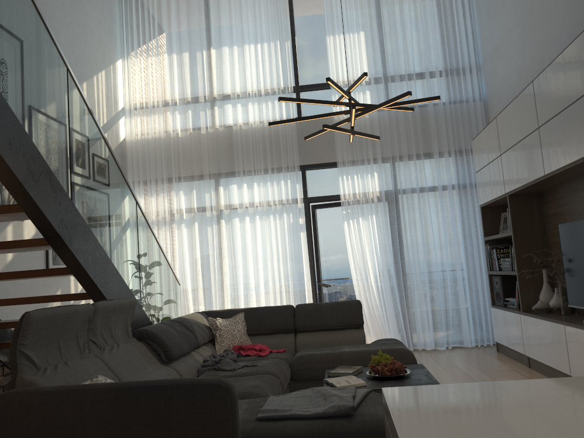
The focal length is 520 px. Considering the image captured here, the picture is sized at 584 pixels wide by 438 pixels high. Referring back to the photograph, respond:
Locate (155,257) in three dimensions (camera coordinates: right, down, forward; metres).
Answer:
(-1.21, 0.34, 4.60)

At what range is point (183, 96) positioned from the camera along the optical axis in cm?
690

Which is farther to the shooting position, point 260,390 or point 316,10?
point 316,10

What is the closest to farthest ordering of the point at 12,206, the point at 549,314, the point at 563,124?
1. the point at 12,206
2. the point at 563,124
3. the point at 549,314

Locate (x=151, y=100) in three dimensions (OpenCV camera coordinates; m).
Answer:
(-1.89, -1.60, 6.98)

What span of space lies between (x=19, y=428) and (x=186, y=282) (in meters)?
4.62

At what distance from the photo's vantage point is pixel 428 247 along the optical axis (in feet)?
21.3

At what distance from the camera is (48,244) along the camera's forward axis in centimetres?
310

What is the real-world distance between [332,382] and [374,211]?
3.61m

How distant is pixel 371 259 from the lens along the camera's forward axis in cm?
646

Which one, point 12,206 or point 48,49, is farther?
point 48,49

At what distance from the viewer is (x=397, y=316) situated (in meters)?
6.36

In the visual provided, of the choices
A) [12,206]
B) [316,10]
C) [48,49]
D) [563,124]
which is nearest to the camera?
[12,206]

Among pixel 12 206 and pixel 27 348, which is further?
pixel 12 206

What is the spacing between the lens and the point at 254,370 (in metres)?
3.62

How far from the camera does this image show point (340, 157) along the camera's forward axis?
21.8 ft

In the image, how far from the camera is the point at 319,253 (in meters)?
7.05

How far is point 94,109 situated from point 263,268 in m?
2.84

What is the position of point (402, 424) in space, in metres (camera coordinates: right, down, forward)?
(0.15, 0.28, 0.70)

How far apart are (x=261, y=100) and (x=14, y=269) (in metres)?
3.78

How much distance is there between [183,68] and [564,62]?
16.1 feet

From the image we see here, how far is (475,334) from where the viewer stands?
21.0ft

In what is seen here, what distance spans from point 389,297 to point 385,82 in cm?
278
